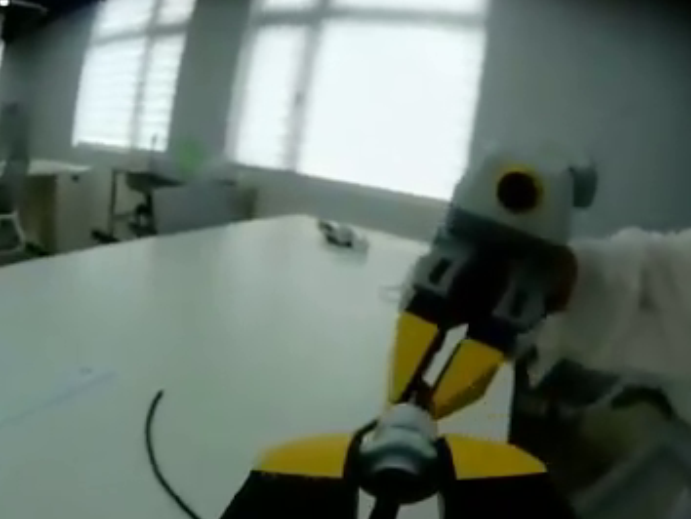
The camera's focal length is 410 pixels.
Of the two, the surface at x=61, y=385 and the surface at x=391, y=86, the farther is the surface at x=391, y=86.
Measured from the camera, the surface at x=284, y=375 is 0.7 meters away.
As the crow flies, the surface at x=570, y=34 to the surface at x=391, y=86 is 1.2 meters.
